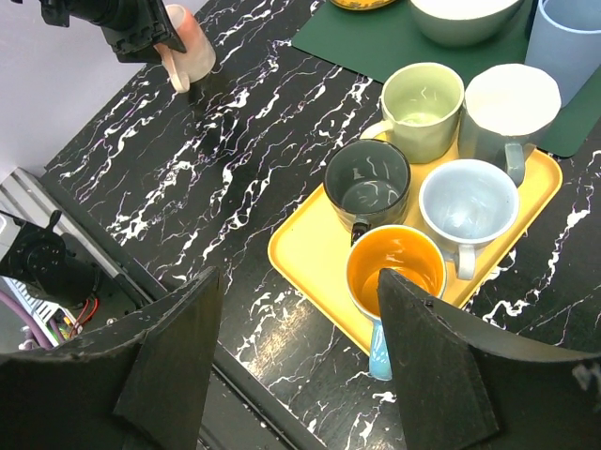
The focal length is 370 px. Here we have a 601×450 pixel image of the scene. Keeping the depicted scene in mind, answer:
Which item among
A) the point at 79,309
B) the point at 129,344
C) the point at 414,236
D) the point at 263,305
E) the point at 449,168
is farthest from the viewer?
the point at 79,309

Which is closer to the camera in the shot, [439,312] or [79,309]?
[439,312]

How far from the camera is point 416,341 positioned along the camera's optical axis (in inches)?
3.89

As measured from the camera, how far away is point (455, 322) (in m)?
0.089

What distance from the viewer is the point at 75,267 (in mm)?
461

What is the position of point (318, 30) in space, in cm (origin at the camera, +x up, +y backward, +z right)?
(32.7, -60.0, 2.4)

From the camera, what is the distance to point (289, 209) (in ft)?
1.597

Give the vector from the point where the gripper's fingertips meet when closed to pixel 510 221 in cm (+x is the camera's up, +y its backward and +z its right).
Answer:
(2.6, -16.5, 17.9)

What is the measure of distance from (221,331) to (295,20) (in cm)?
52.3

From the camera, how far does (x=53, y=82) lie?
2.017 feet

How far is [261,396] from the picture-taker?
1.333 feet

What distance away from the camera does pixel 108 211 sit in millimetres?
562

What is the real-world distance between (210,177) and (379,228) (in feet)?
1.004

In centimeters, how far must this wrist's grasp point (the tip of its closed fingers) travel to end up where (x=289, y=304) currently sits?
29.8

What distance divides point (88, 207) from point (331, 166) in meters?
0.411

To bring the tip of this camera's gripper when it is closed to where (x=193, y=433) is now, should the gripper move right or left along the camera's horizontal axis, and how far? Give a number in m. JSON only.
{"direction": "left", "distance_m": 0.031}

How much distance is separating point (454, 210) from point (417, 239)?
10.3 centimetres

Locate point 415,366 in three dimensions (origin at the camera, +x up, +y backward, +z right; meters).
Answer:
(-0.038, -0.100, 0.030)

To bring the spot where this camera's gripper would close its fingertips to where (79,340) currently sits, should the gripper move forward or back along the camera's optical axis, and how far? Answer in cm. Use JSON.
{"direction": "back", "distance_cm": 7.0}

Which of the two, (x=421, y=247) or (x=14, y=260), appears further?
(x=14, y=260)

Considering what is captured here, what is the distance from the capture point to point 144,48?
51.1 cm

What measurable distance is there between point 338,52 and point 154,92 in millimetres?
326

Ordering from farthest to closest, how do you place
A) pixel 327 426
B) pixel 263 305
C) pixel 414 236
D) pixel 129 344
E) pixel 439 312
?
pixel 263 305 → pixel 327 426 → pixel 414 236 → pixel 439 312 → pixel 129 344

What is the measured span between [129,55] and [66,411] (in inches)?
22.27

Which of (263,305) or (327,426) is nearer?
(327,426)

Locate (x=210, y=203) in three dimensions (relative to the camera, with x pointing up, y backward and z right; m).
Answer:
(0.036, -0.521, -0.132)

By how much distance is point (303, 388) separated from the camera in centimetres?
39.8
